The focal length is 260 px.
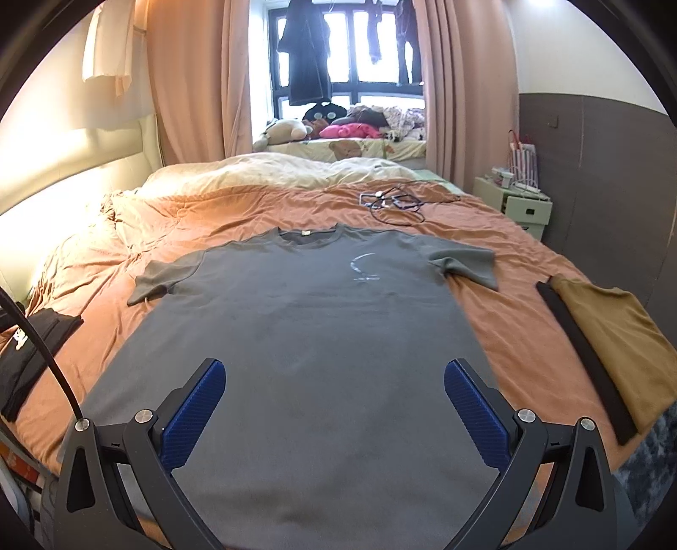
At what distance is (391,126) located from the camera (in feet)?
5.070

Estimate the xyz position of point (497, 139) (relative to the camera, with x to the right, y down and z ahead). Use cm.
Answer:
(101.1, -93.0, 129.9)

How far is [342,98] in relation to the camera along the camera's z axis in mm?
1721

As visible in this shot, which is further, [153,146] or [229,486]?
[153,146]

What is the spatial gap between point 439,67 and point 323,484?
1.808 meters

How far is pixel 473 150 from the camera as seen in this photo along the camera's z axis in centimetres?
135.9

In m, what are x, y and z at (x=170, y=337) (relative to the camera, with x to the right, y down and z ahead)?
(-0.253, 0.076, 0.351)

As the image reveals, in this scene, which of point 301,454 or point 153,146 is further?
point 153,146

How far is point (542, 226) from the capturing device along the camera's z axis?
3.838 ft

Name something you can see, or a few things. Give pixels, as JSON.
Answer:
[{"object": "window ledge", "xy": [339, 146]}, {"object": "shirt", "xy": [313, 339]}]

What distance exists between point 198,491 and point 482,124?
6.270 ft

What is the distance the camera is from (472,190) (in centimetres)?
148.7

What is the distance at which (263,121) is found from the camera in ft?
4.975

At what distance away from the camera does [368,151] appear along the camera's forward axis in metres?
1.492

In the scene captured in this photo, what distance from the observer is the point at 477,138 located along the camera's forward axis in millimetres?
1319

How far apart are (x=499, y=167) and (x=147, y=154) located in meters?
2.300

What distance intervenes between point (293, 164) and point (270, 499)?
1194 mm
